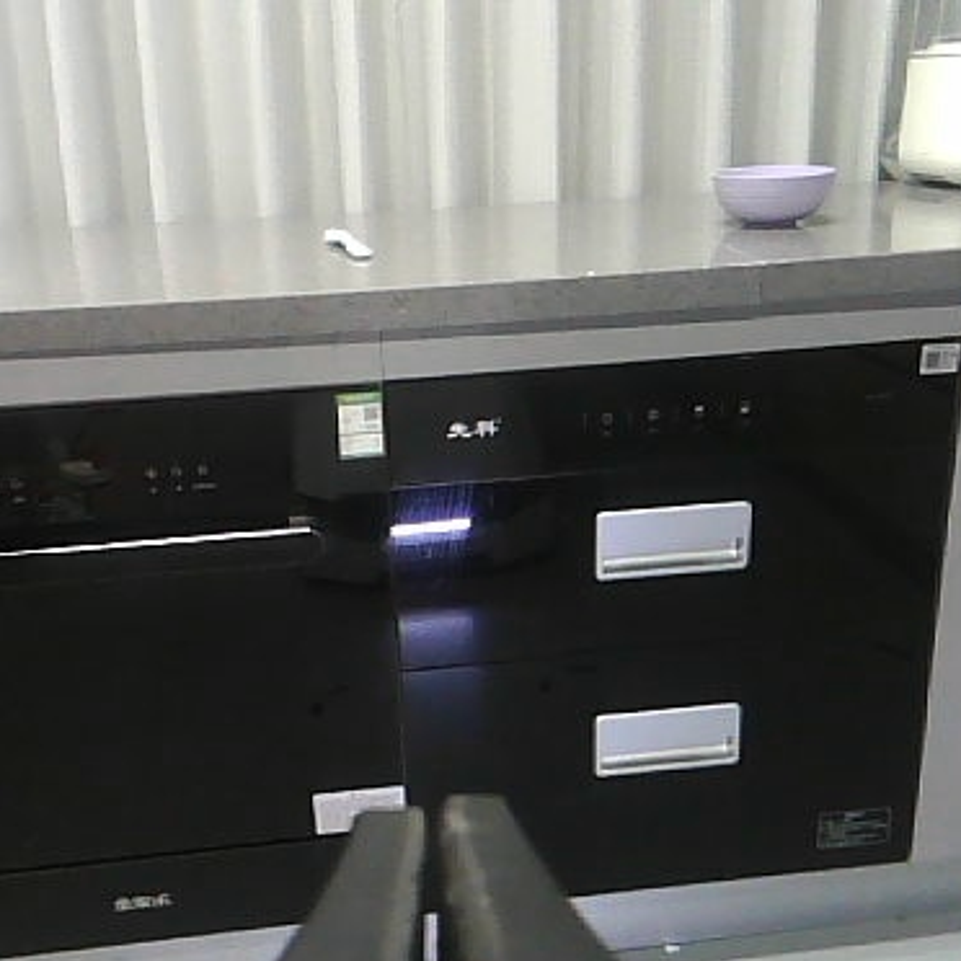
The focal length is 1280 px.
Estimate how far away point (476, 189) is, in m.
1.805
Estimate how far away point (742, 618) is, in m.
1.364
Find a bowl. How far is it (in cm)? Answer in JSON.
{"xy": [765, 195], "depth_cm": 138.9}
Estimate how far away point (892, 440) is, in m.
1.307
